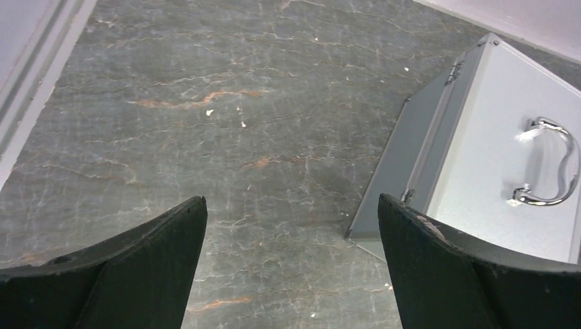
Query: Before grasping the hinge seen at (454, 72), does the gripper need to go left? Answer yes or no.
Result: No
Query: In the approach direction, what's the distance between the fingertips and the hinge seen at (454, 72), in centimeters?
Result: Around 22.2 cm
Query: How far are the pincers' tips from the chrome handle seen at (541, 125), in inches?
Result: Around 11.3 in
